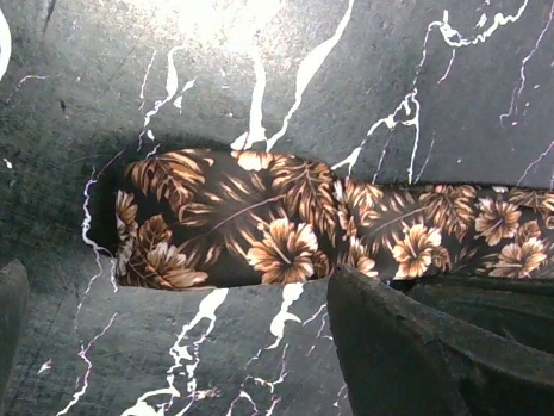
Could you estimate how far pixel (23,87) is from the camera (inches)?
The z-distance from the camera to pixel (23,87) is 5.6 in.

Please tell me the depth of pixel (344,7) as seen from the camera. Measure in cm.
Measured from the camera, pixel (344,7) is 18.3 cm away.

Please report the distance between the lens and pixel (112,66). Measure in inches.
The range from the camera to pixel (112,66) is 6.0 in.

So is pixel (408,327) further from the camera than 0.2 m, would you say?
No

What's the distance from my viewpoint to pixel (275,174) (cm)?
From the viewpoint of this photo, pixel (275,174) is 15.6 cm away.

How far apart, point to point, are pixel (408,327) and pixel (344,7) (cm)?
Straight-line distance, pixel (408,327) to pixel (344,7): 12.1 cm.

